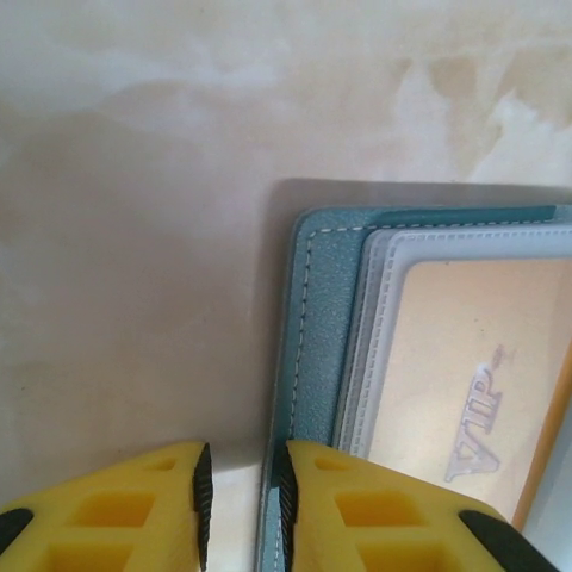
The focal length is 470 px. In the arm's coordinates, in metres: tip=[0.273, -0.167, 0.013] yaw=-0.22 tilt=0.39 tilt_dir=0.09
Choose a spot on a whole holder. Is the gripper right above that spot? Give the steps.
Whole holder: at (316, 346)
Going straight down, the gripper lands at: (243, 456)
Gap right in the picture ~ 0.012 m
Gap up in the picture ~ 0.025 m
Picture right, in the arm's axes = (cos(yaw), sin(yaw)) = (cos(-0.22), sin(-0.22)) = (0.976, -0.218)
Picture up, in the arm's axes = (-sin(yaw), cos(yaw)) = (0.218, 0.976)
Move = gap right * picture right + gap up * picture up = 0.012 * (0.976, -0.218) + 0.025 * (0.218, 0.976) = (0.017, 0.022) m
Target = tip + move = (0.273, -0.167) + (0.017, 0.022) = (0.290, -0.145) m
Distance to move = sqrt(0.017**2 + 0.022**2) = 0.028 m
Lined up (within 0.02 m)? 0.028 >= 0.02, so no
